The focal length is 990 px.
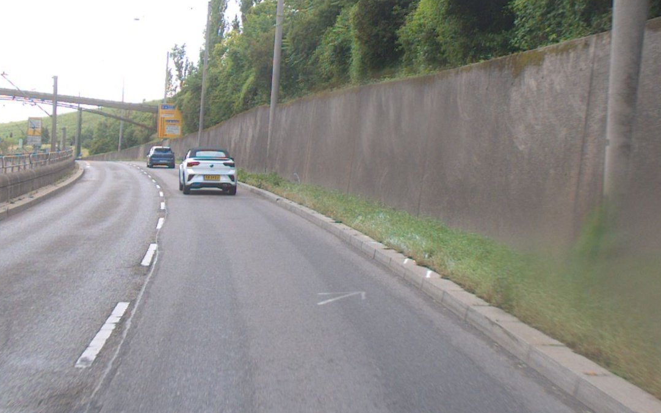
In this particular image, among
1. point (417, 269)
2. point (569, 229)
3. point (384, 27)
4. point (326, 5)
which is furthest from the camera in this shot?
point (326, 5)

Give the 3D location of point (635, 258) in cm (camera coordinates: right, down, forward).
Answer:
(283, 45, 927)

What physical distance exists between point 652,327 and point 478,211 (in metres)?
7.88

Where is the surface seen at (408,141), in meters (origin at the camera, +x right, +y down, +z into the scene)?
(1.60, -1.27, 20.13)

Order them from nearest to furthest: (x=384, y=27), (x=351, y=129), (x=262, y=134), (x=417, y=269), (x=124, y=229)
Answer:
(x=417, y=269) → (x=124, y=229) → (x=351, y=129) → (x=384, y=27) → (x=262, y=134)

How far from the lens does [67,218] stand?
2064cm

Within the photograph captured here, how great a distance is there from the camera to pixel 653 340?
6.35 metres

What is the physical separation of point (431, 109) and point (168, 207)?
9010 mm

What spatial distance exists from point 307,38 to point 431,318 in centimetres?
3266

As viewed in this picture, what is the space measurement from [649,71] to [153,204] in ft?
59.9

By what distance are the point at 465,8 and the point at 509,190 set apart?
8873 mm

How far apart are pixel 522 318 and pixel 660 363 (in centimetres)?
241

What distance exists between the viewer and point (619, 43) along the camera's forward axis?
996 centimetres

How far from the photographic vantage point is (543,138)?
12.3m

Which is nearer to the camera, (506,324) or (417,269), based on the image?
(506,324)

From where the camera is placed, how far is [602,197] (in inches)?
404

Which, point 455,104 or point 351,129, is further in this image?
point 351,129

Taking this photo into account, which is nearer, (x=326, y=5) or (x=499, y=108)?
(x=499, y=108)

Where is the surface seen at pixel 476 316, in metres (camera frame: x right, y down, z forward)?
(1.32, 0.94, 9.02)

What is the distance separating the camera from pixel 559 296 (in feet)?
27.9

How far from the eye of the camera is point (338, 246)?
15.8 meters

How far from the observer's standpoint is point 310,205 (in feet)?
80.5

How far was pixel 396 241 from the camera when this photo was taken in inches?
576
